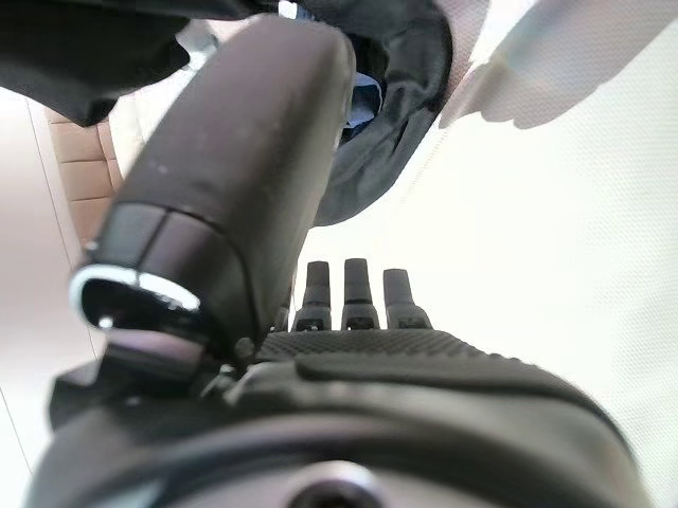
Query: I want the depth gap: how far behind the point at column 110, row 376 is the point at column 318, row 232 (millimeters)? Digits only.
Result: 406
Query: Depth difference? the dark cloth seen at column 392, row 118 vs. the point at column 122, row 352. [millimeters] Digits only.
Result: 259
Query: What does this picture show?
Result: A close-up wrist view of a dark robotic hand with its thumb and fingers over a pale surface, with some black fabric near the top.
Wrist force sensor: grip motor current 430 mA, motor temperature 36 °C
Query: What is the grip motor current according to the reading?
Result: The grip motor current is 430 mA.
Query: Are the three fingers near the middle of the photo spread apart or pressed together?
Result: Spread apart
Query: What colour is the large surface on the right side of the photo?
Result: White or off-white
